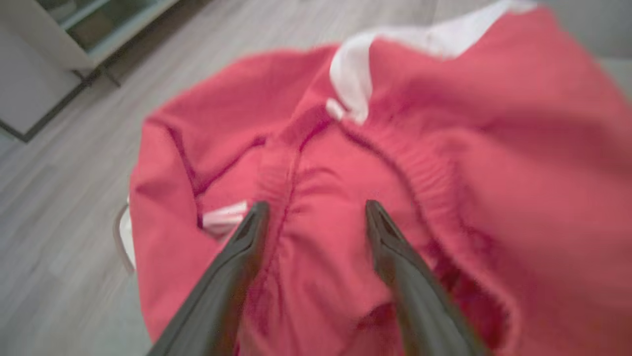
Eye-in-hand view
Depth-wise, of the surface at <54, 191> and the surface at <75, 77>, the nearer is the surface at <54, 191>.
The estimated distance from the surface at <135, 70> to the surface at <89, 144> is 0.69 m.
Comparing the surface at <89, 144> and the surface at <135, 70>, the more distant object is the surface at <135, 70>.
Measured from the camera, the farther of the surface at <96, 161> and the surface at <101, 47> is the surface at <101, 47>.
Looking through the camera, the surface at <375, 16> is about 1.24 m away.
The straight-line distance between the surface at <96, 161> and the surface at <375, 16> is 1.54 m.
